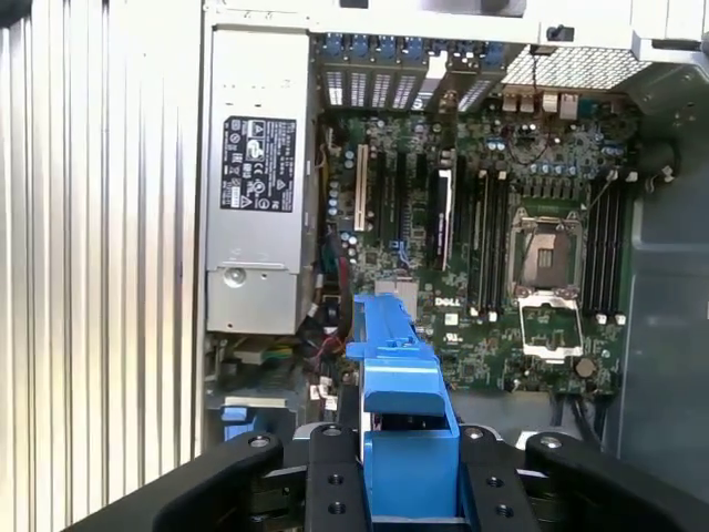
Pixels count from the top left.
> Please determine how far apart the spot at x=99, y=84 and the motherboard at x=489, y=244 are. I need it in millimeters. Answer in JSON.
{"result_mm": 453}
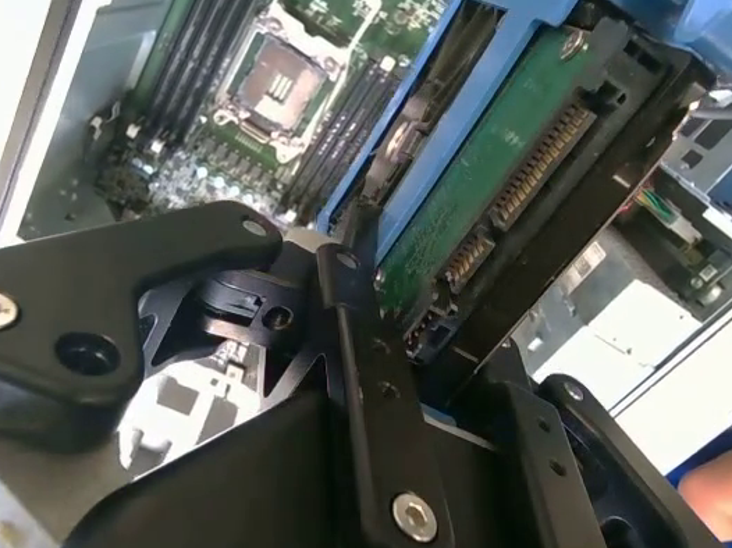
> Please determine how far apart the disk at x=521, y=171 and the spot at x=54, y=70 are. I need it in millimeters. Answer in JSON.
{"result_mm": 278}
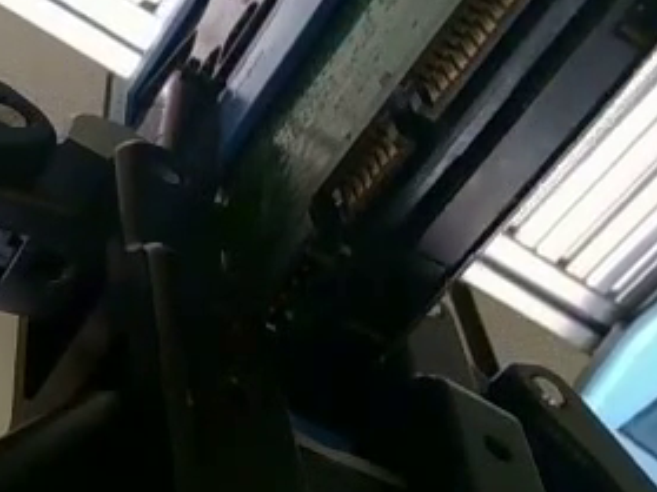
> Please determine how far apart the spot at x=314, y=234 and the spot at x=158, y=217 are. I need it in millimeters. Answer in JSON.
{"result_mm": 18}
